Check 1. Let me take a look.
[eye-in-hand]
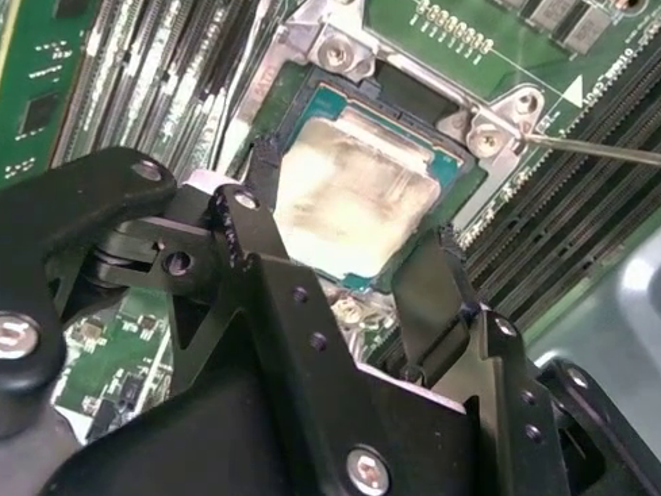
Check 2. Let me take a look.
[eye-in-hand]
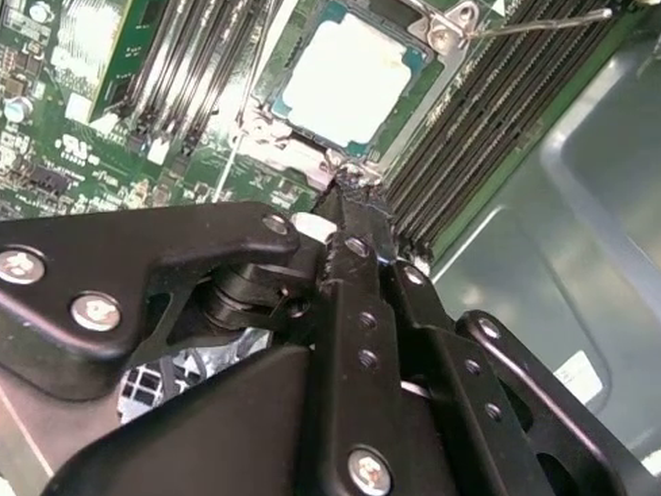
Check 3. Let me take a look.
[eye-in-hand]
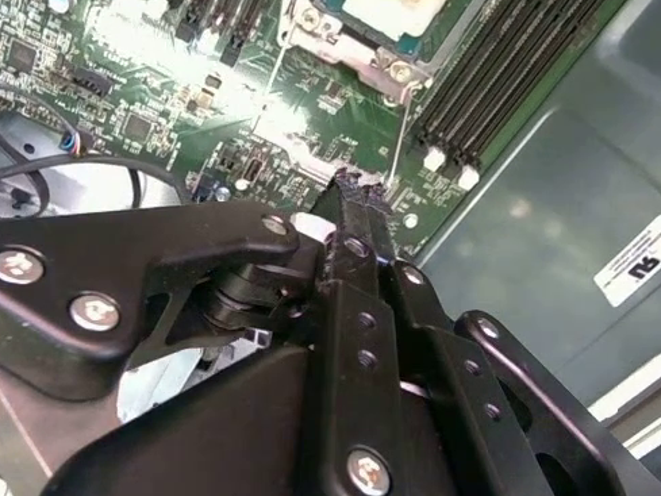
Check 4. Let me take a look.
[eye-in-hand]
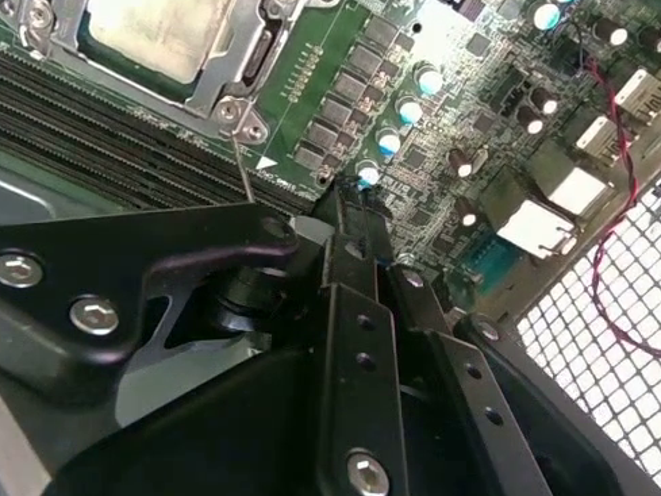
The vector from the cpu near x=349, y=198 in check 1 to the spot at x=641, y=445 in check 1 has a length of 9 centimetres.
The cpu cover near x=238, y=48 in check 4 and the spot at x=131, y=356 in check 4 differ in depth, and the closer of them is the spot at x=131, y=356 in check 4.
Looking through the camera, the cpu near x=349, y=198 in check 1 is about 15 centimetres away.
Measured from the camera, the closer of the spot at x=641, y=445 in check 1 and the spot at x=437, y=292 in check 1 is the spot at x=641, y=445 in check 1.
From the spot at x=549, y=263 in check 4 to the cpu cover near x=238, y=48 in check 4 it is 14 centimetres.
